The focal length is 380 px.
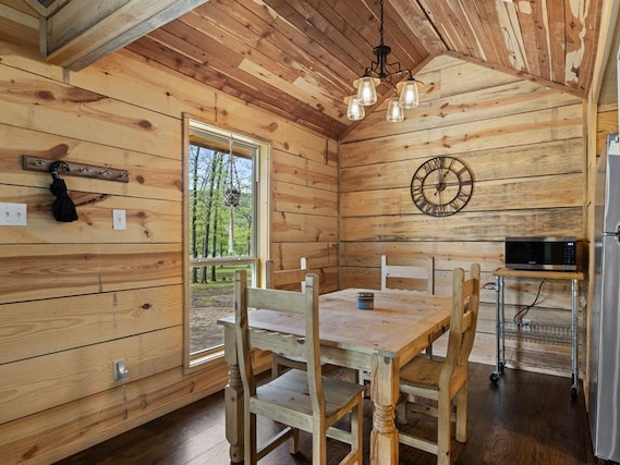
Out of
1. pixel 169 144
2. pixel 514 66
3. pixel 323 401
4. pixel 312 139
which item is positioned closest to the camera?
pixel 323 401

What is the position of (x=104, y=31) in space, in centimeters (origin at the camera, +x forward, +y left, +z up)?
(176, 95, 93)

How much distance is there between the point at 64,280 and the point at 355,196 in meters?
2.94

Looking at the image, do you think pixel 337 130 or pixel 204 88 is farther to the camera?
pixel 337 130

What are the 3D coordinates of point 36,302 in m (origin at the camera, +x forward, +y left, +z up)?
(1.94, 1.39, -0.35)

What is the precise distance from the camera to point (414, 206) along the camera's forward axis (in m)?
3.88

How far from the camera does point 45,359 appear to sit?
1961 mm

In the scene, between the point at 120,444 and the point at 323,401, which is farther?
the point at 120,444

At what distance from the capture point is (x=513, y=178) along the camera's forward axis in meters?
3.42

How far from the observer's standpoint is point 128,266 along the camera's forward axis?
2338 millimetres

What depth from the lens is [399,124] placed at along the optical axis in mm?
3950

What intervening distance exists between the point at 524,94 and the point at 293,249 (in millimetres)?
2465

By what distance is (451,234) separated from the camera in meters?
3.70

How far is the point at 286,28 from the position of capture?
2.70m

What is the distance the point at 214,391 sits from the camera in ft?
9.40

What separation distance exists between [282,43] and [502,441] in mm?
2956

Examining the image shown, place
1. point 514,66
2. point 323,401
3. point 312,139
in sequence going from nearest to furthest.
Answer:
point 323,401 → point 514,66 → point 312,139

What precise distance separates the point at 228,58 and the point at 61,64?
1.07 metres

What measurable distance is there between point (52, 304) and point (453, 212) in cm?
325

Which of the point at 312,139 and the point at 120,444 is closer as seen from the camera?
the point at 120,444

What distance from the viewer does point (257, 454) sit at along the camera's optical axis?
1808mm

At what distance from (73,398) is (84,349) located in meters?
0.26

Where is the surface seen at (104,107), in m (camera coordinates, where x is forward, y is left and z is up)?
(2.23, 1.21, 0.73)
